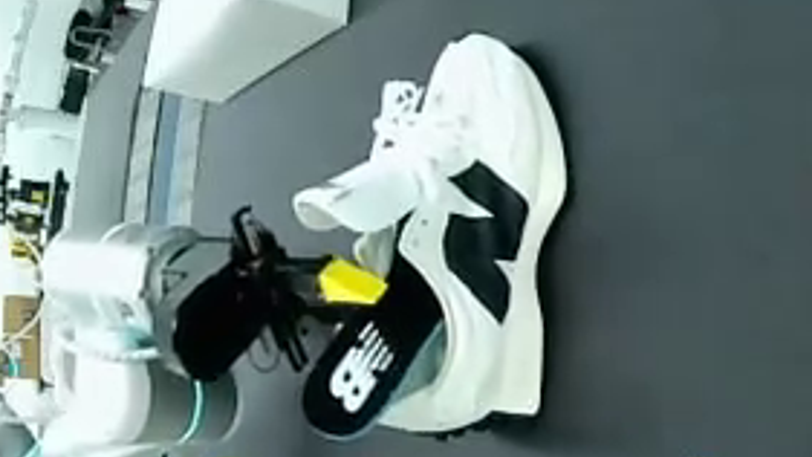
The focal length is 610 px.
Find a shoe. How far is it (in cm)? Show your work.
Location: (466, 166)
Edge pixels: (393, 85), (526, 415)
Size in the image = sqrt((526 - 393)^2 + (415 - 85)^2) = 356 px
True size ≈ 25.5 cm
Distance = focal length * true size / size in the image = 610 * 25.5 / 356 = 43.7 cm
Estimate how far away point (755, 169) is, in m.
0.33
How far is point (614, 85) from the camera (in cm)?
40.1
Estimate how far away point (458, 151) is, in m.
0.41
